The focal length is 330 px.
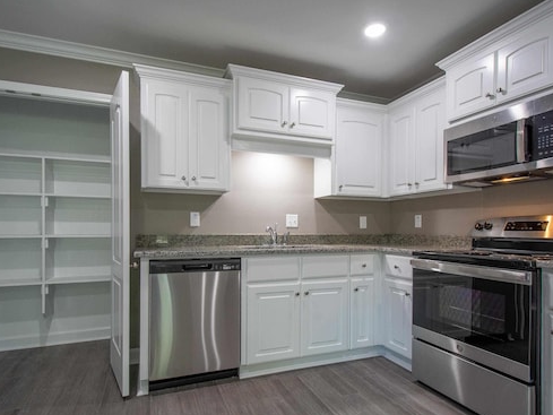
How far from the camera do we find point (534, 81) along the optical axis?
1.99 metres

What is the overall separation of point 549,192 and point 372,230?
154 centimetres

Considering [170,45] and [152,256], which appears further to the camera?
[170,45]

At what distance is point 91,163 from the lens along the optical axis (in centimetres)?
305

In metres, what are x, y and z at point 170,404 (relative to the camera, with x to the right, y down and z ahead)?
(-0.66, 1.22, 1.94)

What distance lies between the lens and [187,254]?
2146 millimetres

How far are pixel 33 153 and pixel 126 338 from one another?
6.51ft

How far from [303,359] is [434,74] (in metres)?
2.77

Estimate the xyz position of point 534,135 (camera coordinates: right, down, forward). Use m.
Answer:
(1.47, -0.41, 1.98)

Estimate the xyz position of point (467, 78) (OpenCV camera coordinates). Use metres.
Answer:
(1.31, -0.89, 2.37)

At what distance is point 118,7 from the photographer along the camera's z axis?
82.6 inches

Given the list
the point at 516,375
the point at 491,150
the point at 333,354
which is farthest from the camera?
the point at 333,354

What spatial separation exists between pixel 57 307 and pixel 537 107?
3970 millimetres

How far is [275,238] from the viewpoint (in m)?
2.97

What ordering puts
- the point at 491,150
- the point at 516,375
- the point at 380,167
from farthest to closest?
the point at 380,167, the point at 491,150, the point at 516,375

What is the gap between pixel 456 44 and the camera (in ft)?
8.65

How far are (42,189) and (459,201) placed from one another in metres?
3.61

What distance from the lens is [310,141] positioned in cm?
287

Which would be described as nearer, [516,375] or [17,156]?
[516,375]

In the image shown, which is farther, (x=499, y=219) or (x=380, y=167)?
(x=380, y=167)

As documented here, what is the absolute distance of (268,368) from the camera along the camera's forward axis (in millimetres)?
2402

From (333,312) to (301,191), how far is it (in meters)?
1.20

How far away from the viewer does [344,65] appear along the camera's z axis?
2.91 metres
